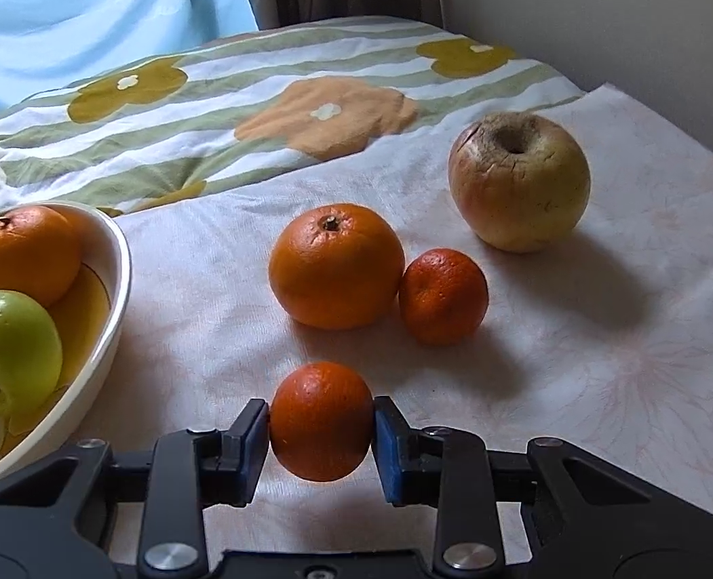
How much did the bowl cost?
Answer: I can't tell from a photo.
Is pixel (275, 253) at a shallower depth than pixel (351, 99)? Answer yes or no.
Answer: yes
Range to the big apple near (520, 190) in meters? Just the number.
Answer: 0.219
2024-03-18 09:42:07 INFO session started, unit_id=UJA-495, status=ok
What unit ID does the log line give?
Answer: UJA-495
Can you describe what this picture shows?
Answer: A black gripper holds a small orange fruit above a pale cloth, with more orange fruits, an apple and a bowl of fruit nearby and a flowery striped fabric behind.
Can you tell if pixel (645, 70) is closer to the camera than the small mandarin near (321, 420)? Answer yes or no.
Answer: no
